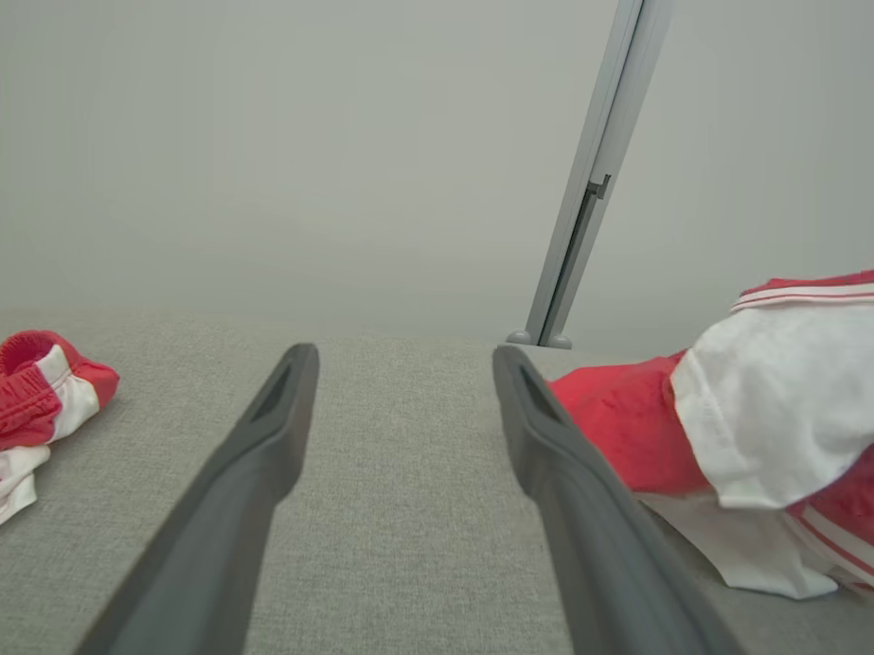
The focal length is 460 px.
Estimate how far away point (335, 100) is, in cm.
60.5
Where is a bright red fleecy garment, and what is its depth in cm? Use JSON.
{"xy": [840, 403], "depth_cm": 18.2}
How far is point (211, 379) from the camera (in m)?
0.334
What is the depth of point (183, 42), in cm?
56.9
